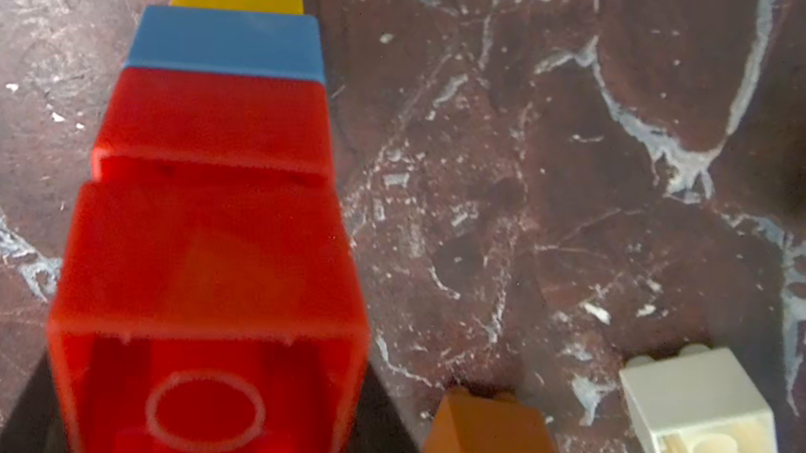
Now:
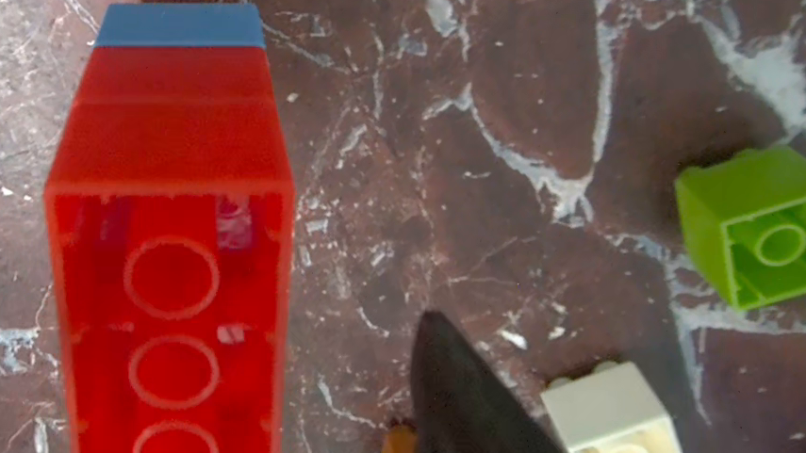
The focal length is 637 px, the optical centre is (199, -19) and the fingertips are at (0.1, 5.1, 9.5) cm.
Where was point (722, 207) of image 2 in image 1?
out of view
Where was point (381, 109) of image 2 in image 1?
[488, 58]
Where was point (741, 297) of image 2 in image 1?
out of view
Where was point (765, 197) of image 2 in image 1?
out of view
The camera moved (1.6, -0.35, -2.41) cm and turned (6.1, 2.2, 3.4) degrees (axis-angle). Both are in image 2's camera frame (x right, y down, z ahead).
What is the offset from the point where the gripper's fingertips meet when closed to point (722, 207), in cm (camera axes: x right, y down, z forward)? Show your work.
In image 1: out of view, so can't triangulate
Estimated depth: about 17.7 cm
Right of the camera: about 14.6 cm
Down from the camera: about 5.9 cm
Offset = (right, down, depth) - fingertips = (14.6, 5.9, 17.7) - (0.1, 5.1, 9.5) = (14.5, 0.8, 8.2) cm
Between the fingers? no
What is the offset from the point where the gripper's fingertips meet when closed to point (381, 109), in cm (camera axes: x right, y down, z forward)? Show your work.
In image 1: (488, 58)
Lens distortion: small
Without the rotation = (488, 58) rotated by (-6.1, -2.2, -3.4) degrees = (470, 109)
Shift in x = 470 - 381 = 89 px
Pixels from centre = 470 - 199 = 271 px
Depth = (focal length * move right - pixels from centre * move ahead) / shift = (637 * 1.6 - 271 * (-2.41)) / 89 = (1019.2 - (-653.11)) / 89 = 1672.31 / 89 = 18.8 cm
Right of the camera: about 5.4 cm
Down from the camera: about 3.5 cm
Offset = (right, down, depth) - fingertips = (5.4, 3.5, 18.8) - (0.1, 5.1, 9.5) = (5.3, -1.6, 9.3) cm
Between the fingers? no
